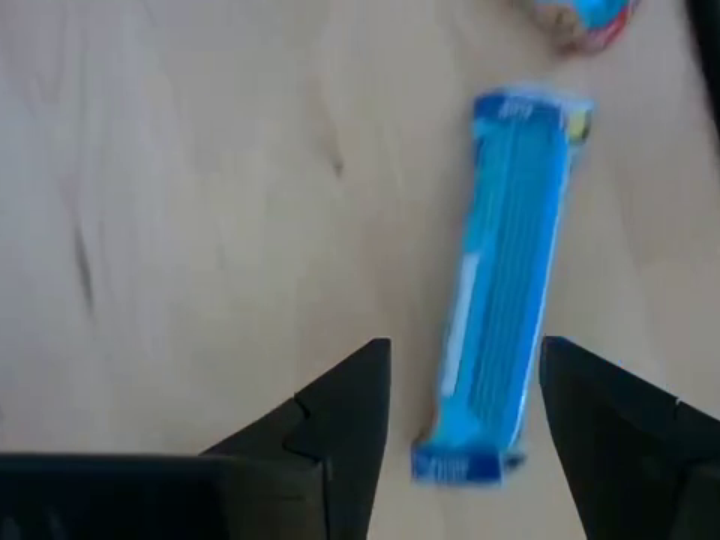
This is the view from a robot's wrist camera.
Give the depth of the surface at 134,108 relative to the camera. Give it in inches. 6.6 inches
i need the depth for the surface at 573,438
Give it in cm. 8.0 centimeters
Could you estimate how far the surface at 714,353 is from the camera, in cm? 18.0 centimeters
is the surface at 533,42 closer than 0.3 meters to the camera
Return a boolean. True
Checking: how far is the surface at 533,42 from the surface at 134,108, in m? 0.142 meters
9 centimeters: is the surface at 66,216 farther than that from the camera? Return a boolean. True
